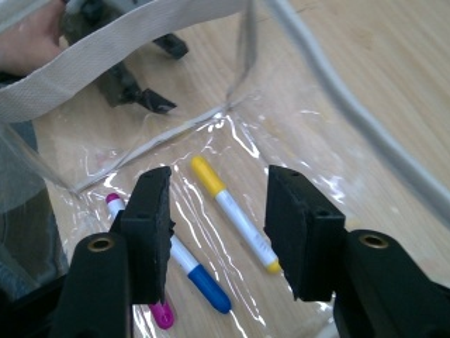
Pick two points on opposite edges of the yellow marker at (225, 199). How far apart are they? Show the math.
True size ~ 13.6 cm
Edges: (194, 158), (279, 271)
Size in pixels = sqrt((279 - 194)**2 + (271 - 158)**2) = 141 px
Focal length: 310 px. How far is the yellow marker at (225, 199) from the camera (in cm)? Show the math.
Distance = focal length * true size / size in pixels = 310 * 13.6 / 141 = 29.9 cm
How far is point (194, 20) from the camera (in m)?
0.220
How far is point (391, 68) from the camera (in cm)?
36.6
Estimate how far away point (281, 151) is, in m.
0.331
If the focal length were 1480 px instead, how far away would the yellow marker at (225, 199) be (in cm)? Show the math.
Distance = focal length * true size / size in pixels = 1480 * 13.6 / 141 = 142.8 cm
